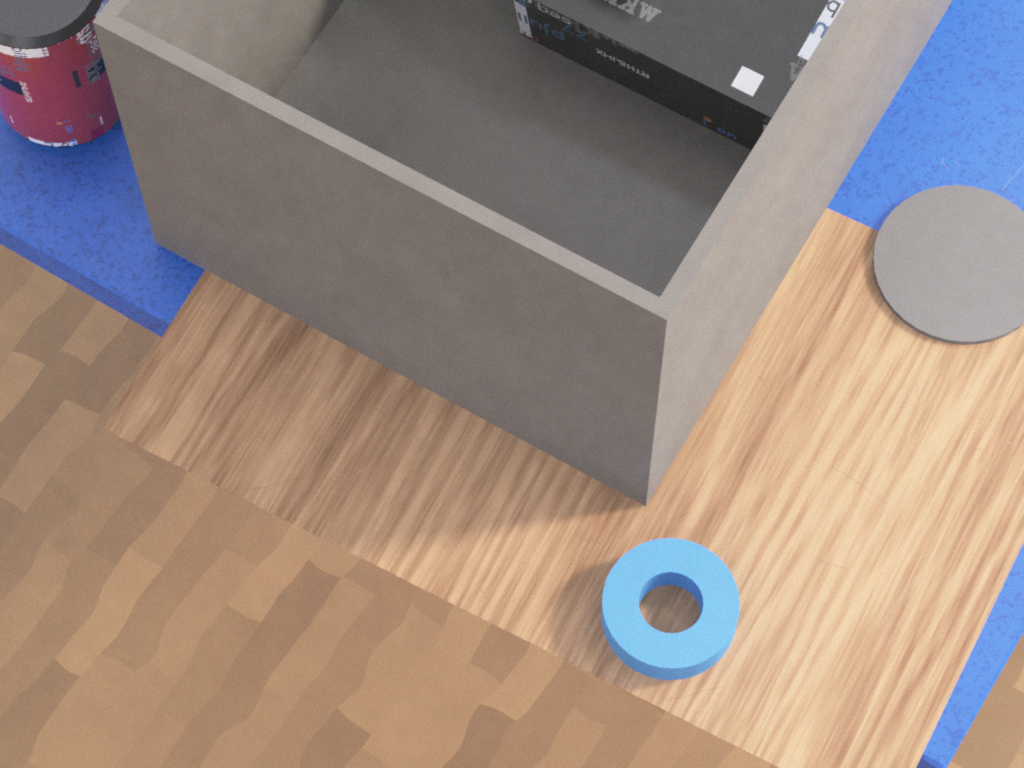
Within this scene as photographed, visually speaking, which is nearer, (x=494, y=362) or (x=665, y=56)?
(x=494, y=362)

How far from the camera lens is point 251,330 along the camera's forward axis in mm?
1366

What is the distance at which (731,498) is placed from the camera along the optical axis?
52.20 inches

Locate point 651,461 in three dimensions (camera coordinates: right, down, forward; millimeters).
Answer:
(68, 38, 1271)

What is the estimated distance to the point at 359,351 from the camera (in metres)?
1.359

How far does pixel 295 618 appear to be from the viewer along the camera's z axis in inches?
89.52

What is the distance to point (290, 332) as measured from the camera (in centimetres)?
136.6

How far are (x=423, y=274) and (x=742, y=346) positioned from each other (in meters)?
0.213

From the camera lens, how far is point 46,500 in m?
2.321

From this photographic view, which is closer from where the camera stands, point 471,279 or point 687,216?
point 471,279

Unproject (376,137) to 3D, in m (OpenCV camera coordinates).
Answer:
(-0.074, -0.134, 1.410)

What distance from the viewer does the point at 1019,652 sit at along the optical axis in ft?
7.407

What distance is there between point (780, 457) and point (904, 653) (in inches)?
4.73

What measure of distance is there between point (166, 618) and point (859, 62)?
3.861 feet

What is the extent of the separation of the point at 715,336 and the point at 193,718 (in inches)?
42.83

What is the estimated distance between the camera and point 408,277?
48.80 inches

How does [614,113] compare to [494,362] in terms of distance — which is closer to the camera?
[494,362]
